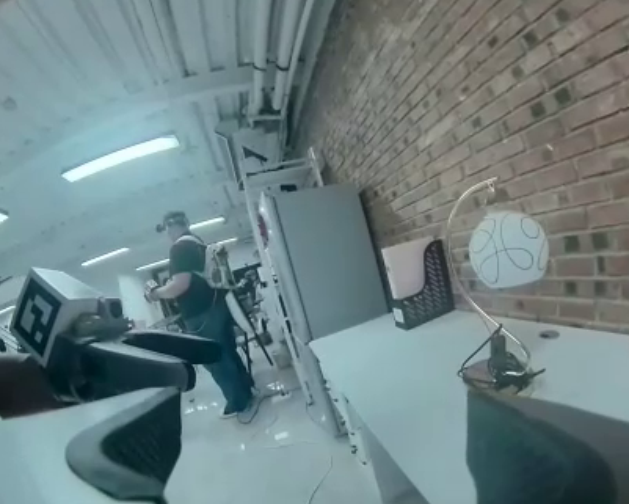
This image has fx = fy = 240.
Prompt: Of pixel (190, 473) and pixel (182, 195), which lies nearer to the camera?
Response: pixel (190, 473)

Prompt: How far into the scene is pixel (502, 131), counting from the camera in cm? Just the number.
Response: 55

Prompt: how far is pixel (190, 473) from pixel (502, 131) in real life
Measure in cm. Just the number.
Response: 225

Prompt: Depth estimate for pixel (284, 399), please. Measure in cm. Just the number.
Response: 181

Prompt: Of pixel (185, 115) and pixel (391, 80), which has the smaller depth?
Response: pixel (391, 80)

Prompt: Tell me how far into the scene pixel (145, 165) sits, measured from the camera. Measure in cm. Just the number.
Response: 269

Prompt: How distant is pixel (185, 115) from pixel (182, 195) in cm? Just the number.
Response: 163

